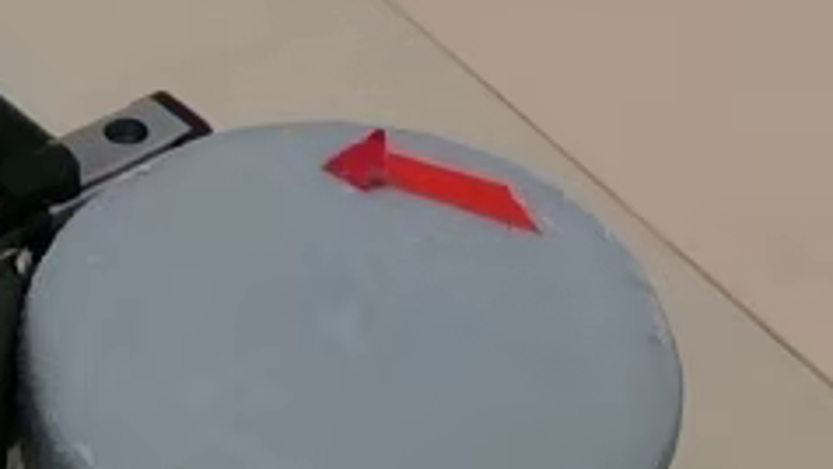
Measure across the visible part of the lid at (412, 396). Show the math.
Physical size ≈ 4.5 cm
Edges: (25, 416), (679, 383)
Size in the image = √((679 - 25)² + (416 - 383)²) = 655 px
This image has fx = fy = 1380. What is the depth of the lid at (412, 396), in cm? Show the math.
Depth = focal length × physical size / size in the image = 1380 × 4.5 / 655 = 9.5 cm
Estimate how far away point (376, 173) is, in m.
0.114
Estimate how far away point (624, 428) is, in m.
0.091
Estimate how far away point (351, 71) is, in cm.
49.9
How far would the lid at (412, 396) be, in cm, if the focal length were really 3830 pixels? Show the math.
Depth = focal length × physical size / size in the image = 3830 × 4.5 / 655 = 26.3 cm
